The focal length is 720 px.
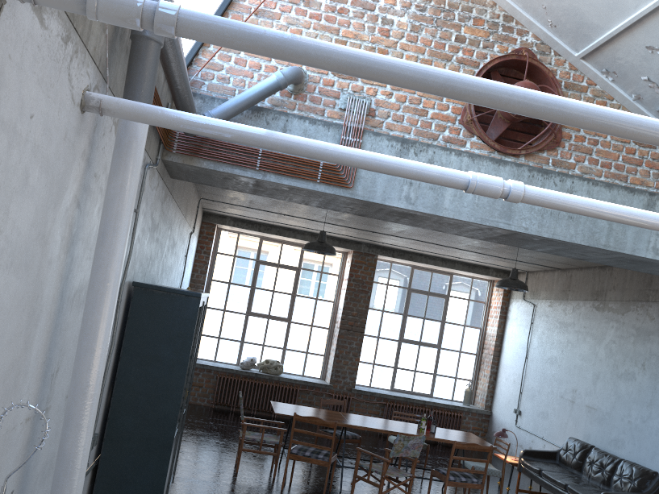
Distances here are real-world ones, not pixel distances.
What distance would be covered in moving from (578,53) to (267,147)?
185 inches

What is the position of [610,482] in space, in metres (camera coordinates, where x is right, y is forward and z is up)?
(3.88, 9.76, -3.26)

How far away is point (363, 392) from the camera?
49.0ft

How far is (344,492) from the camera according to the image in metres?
9.43

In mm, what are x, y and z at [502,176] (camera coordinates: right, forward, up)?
(1690, 6964, 691)

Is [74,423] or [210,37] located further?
[74,423]

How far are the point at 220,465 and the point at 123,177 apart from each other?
7038 millimetres

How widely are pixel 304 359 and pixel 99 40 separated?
1272 centimetres

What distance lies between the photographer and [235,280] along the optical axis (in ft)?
51.2

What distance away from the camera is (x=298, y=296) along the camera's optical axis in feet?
51.6

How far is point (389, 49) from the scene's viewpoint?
23.0 ft

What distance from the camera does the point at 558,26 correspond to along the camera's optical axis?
690 cm

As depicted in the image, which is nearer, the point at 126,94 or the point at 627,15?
the point at 126,94

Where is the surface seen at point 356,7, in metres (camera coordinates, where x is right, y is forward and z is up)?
(0.27, 6.98, 2.32)

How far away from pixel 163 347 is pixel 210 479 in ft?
12.1

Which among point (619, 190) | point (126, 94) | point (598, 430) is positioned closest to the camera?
point (126, 94)

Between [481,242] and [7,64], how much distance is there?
33.3 ft

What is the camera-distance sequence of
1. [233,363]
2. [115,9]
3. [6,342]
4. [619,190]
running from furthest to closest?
1. [233,363]
2. [619,190]
3. [6,342]
4. [115,9]

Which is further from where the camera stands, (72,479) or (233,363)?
(233,363)

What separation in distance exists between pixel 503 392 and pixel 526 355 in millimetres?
1225

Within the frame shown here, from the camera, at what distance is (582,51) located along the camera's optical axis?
695cm

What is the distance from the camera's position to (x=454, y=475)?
9.20 meters

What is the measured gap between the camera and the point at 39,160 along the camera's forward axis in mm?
2853
